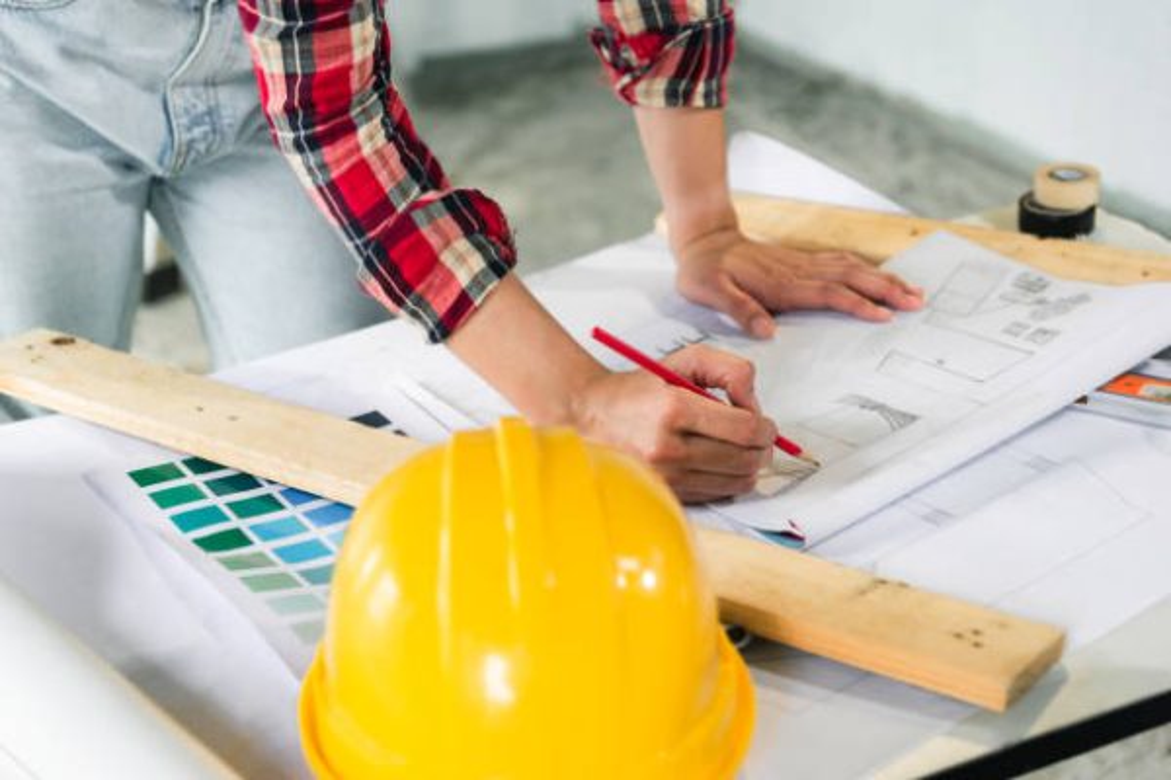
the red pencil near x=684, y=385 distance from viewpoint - 45in.
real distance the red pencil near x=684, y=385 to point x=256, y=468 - 9in.
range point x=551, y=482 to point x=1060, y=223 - 24in.
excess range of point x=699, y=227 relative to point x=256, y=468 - 9in.
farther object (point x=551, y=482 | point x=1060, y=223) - Point x=1060, y=223.
